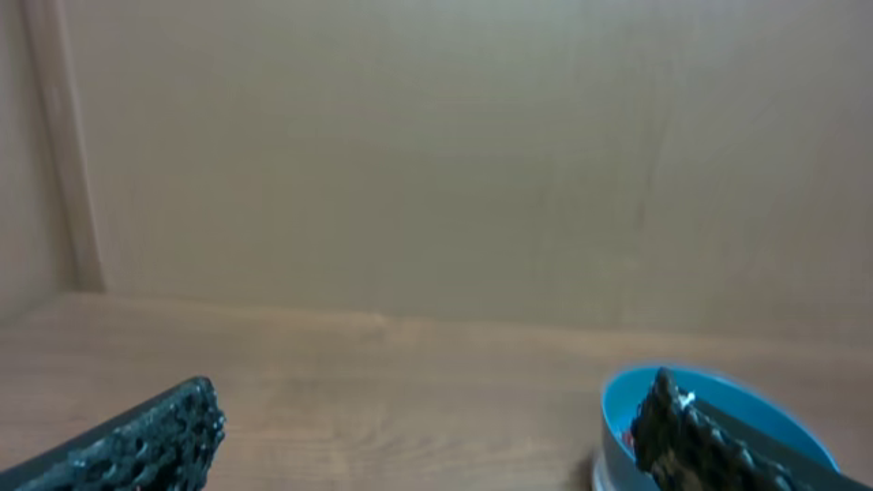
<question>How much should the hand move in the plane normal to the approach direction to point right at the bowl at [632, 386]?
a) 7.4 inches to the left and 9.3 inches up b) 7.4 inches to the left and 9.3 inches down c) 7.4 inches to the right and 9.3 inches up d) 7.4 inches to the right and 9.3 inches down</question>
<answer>d</answer>
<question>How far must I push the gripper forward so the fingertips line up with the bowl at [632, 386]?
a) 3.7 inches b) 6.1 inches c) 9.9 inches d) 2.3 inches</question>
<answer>c</answer>
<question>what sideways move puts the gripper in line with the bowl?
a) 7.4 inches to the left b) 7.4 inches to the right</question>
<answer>b</answer>
